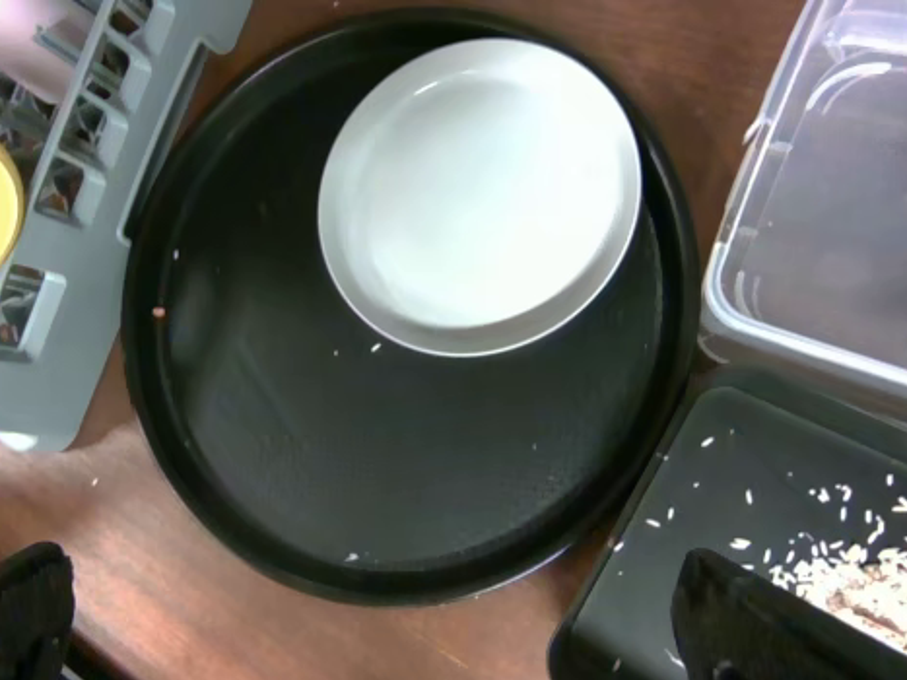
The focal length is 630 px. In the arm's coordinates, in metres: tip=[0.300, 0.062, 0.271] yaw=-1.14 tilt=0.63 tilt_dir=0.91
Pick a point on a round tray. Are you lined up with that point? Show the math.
Round tray: pixel (395, 473)
Where the gripper would land if lowered straight down: (528, 469)
Error right in the image ≈ -0.079 m
Error up in the image ≈ -0.004 m
Image right, in the arm's axes = (cos(yaw), sin(yaw)) = (cos(-1.14), sin(-1.14)) = (0.418, -0.909)
Image up, in the arm's axes = (-sin(yaw), cos(yaw)) = (0.909, 0.418)
Move = error right × image right + error up × image up = -0.079 × (0.418, -0.909) + (-0.004) × (0.909, 0.418) = (-0.037, 0.070) m
Target = tip + move = (0.300, 0.062) + (-0.037, 0.070) = (0.263, 0.132) m
Distance to move = √((-0.037)² + 0.070²) = 0.079 m
Lined up (within 0.02 m)? 0.079 ≥ 0.02, so no
